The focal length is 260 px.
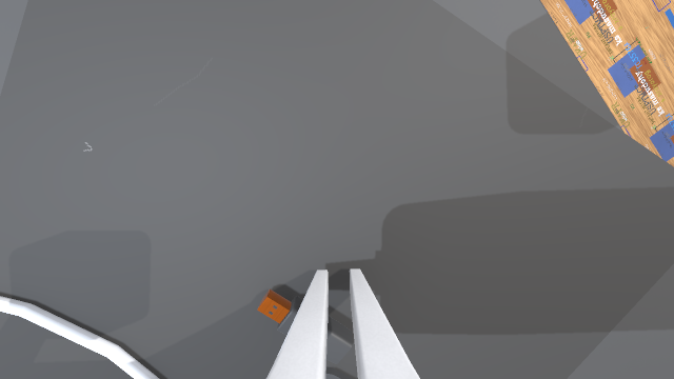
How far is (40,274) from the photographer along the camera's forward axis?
0.118m

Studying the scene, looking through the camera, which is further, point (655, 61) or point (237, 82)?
point (655, 61)

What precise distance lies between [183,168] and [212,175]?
0.012 m

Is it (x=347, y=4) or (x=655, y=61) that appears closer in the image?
(x=347, y=4)

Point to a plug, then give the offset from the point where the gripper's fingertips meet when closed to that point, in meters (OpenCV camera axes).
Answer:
(286, 315), offset (-0.023, 0.014, -0.003)

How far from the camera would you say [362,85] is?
0.101 metres

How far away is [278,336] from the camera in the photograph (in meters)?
0.126

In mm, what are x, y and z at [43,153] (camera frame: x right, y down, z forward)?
(-122, -15, 106)

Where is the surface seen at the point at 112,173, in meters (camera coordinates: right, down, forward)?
(-0.095, -0.007, 0.108)

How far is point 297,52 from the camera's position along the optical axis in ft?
0.324

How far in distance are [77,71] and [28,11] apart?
0.082 feet

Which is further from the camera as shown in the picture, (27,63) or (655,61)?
(655,61)

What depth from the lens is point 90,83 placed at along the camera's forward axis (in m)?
0.101

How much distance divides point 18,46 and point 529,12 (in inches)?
7.67

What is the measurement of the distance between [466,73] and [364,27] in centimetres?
4.3

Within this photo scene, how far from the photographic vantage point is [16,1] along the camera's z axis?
0.095m

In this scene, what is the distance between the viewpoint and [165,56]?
0.099 meters

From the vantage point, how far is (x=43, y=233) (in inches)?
4.48
